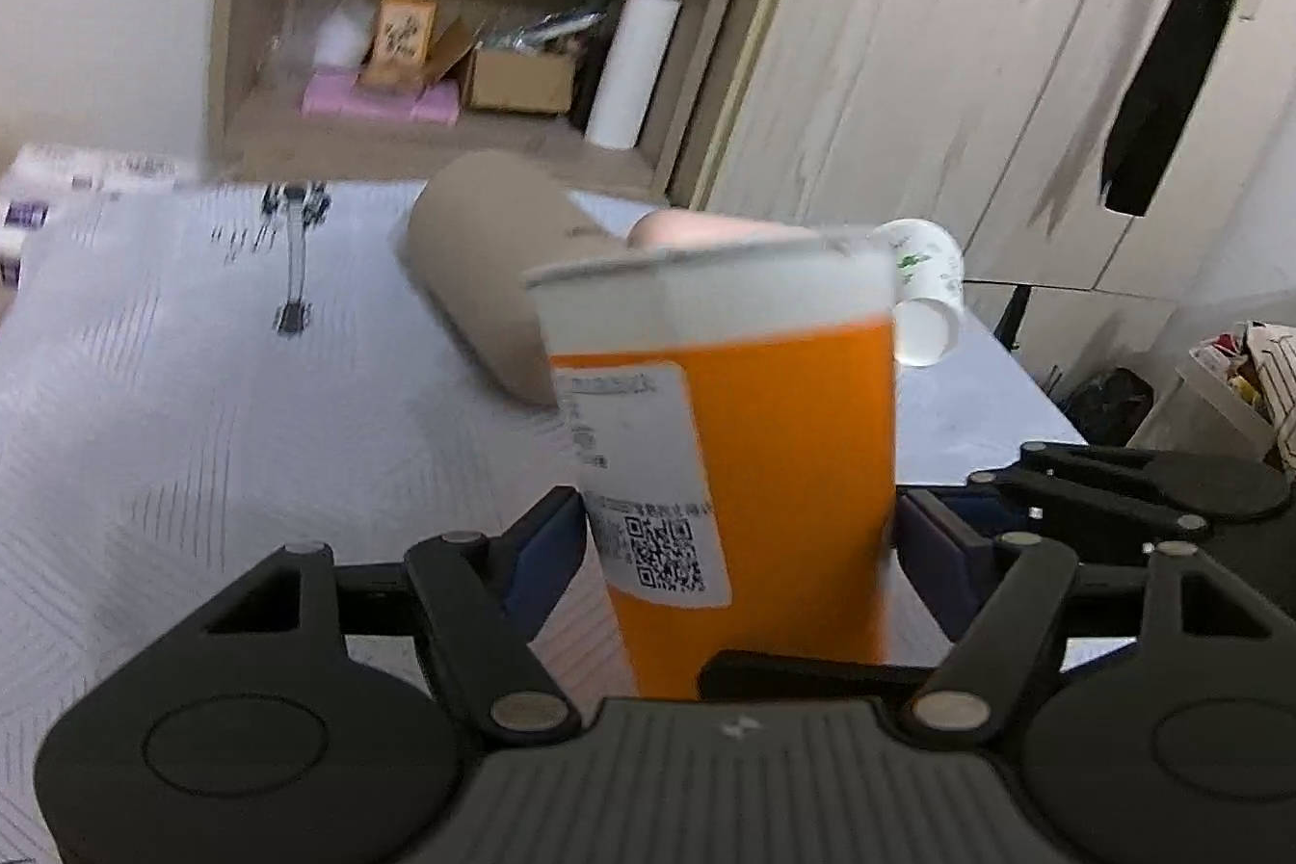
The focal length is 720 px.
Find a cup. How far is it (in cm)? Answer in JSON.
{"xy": [724, 381], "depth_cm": 11.9}
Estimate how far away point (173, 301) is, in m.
0.25
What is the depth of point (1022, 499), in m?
0.18
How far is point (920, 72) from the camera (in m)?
0.72
